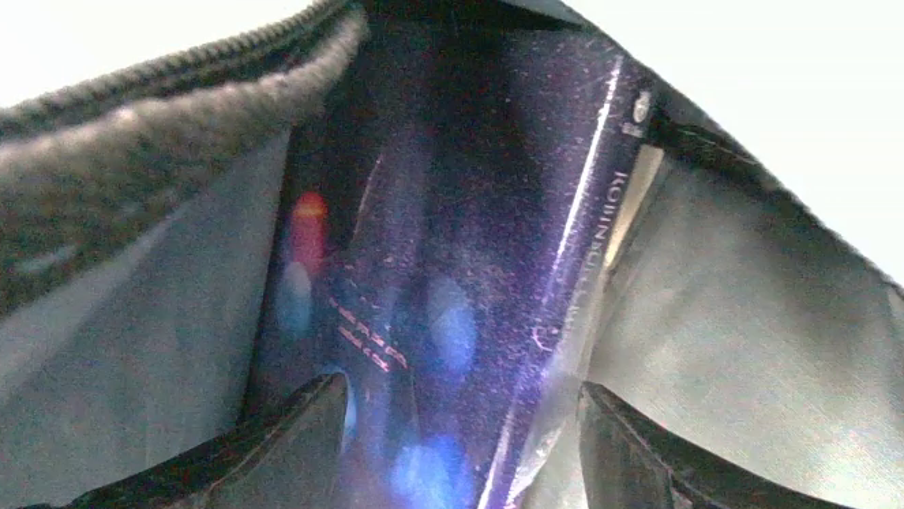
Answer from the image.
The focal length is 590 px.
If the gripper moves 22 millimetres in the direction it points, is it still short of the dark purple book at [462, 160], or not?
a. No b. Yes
b. Yes
